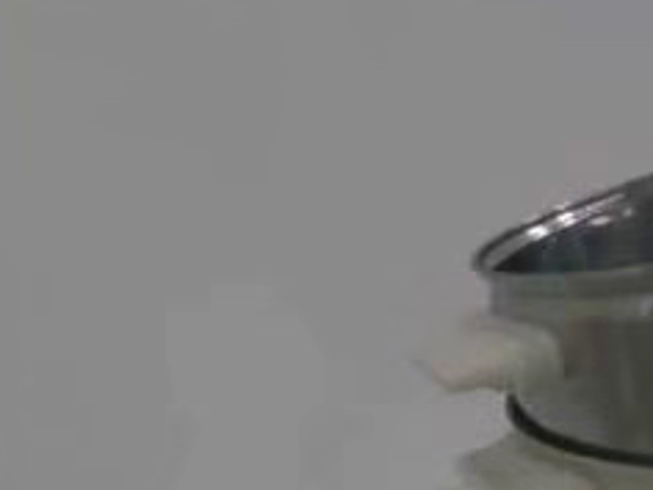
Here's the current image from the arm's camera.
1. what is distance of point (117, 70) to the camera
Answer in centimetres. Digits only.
63.3
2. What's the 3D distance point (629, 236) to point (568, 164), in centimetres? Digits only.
22.2
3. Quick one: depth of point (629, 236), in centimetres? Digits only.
51.1
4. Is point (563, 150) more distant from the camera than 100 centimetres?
no
